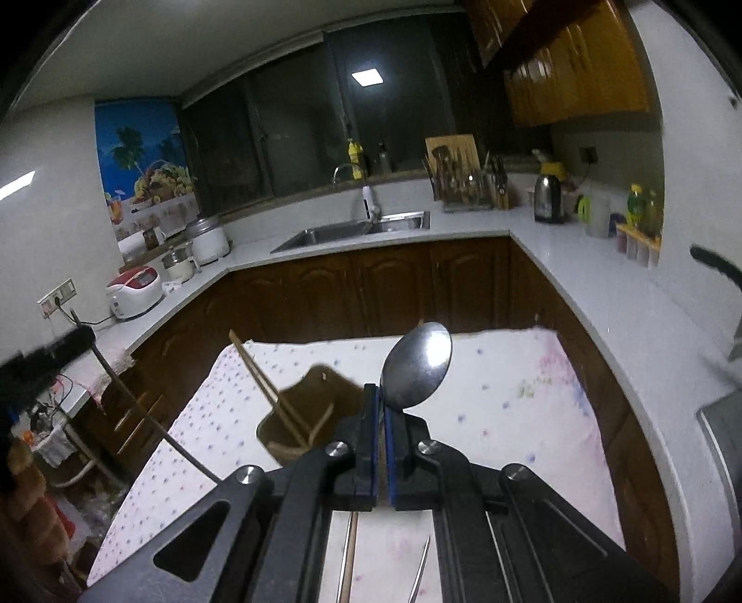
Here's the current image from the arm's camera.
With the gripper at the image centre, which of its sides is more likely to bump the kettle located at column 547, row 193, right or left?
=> right
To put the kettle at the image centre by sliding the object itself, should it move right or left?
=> left
